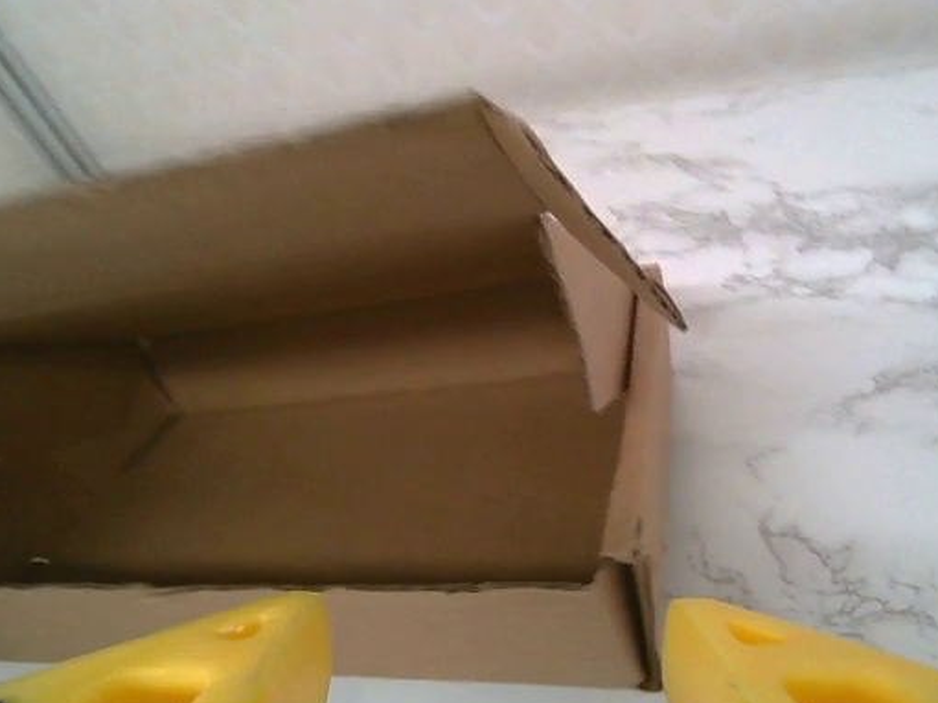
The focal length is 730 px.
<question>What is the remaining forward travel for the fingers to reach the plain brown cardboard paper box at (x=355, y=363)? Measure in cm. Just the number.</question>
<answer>23.9</answer>
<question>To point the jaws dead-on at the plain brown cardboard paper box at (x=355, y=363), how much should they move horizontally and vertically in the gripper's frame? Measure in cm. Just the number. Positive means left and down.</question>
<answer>[+6.8, +7.6]</answer>
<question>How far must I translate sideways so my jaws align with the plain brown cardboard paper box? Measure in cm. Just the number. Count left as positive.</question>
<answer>+6.8</answer>
